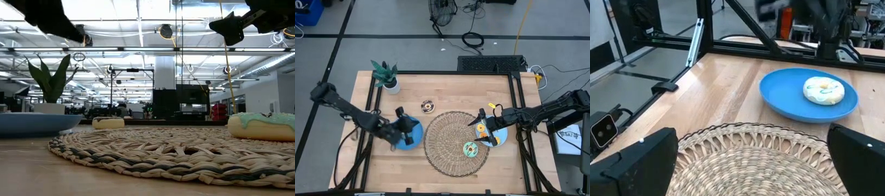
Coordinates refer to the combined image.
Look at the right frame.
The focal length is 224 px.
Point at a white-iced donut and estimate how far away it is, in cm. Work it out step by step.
Location: (824, 90)
Edge pixels: (803, 89), (845, 92)
Size in pixels = √((845 − 803)² + (92 − 89)²) = 42 px
True size ≈ 8.0 cm
Depth = focal length × true size / size in pixels = 224 × 8.0 / 42 = 42.7 cm
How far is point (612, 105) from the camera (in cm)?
202.0
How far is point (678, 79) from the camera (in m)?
0.56
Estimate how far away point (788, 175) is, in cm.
31.0
